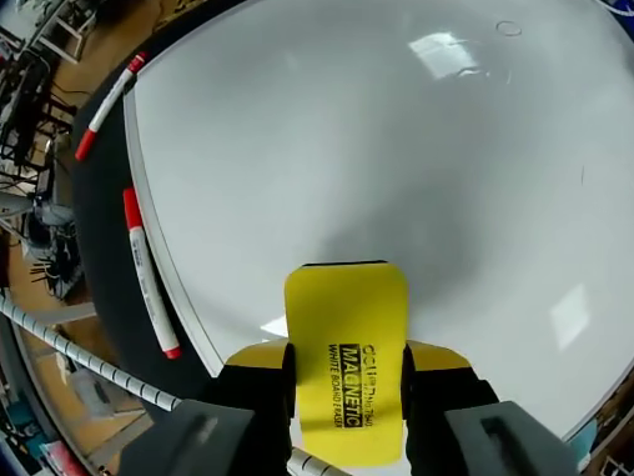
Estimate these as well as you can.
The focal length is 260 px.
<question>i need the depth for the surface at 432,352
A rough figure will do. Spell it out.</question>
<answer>Eight centimetres.</answer>
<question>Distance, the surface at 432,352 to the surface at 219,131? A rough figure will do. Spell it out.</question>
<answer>Nineteen centimetres.</answer>
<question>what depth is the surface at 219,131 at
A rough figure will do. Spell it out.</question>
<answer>Eighteen centimetres.</answer>
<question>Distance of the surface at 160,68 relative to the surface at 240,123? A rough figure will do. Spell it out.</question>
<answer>Fourteen centimetres.</answer>
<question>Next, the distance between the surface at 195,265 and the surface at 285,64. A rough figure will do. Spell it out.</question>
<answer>Seventeen centimetres.</answer>
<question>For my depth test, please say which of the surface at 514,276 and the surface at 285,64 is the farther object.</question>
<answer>The surface at 285,64.</answer>
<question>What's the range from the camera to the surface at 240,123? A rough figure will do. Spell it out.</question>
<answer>Eighteen centimetres.</answer>
